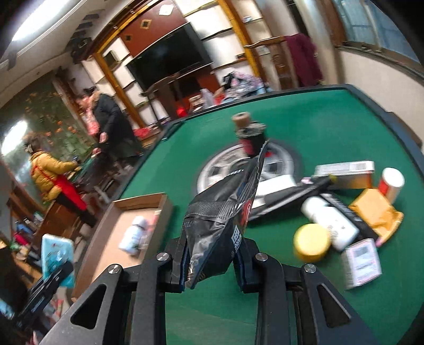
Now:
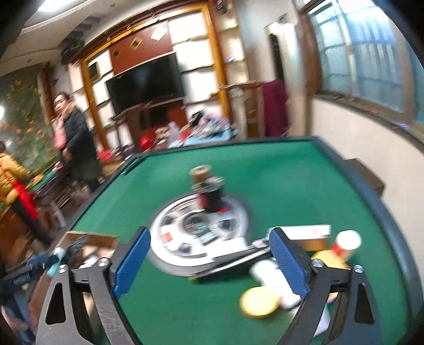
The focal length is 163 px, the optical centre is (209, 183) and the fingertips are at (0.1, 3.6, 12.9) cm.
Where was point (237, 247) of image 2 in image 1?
[286, 183]
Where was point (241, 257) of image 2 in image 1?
[291, 194]
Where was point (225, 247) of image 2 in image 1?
[274, 185]
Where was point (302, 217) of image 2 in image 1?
[346, 157]
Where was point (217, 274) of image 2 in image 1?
[268, 215]
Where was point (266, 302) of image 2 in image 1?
[320, 240]
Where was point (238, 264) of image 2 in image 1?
[288, 202]
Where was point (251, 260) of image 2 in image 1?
[301, 197]
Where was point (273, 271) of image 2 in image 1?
[324, 208]
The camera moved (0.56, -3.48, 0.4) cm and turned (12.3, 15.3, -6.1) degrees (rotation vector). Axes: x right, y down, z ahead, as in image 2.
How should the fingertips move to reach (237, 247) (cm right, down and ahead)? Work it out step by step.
In image 1: (286, 183)
Lens distortion: too large to triangulate
Depth by eye ~ 20.7 cm
Right of the camera ~ 3.8 cm
Down from the camera ~ 8.6 cm
From the fingertips = (right, down, depth) - fingertips = (3.8, 8.6, 20.7) - (0.1, 3.6, 12.9) = (3.7, 5.0, 7.8) cm
Is that point where the fingertips would close? no
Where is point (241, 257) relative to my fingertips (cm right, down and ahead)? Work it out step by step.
In image 1: (291, 194)
Lens distortion: too large to triangulate
Depth by eye ~ 20.3 cm
Right of the camera ~ 4.3 cm
Down from the camera ~ 10.0 cm
From the fingertips = (right, down, depth) - fingertips = (4.3, 10.0, 20.3) - (0.1, 3.6, 12.9) = (4.2, 6.4, 7.4) cm
Is that point where the fingertips would close? no
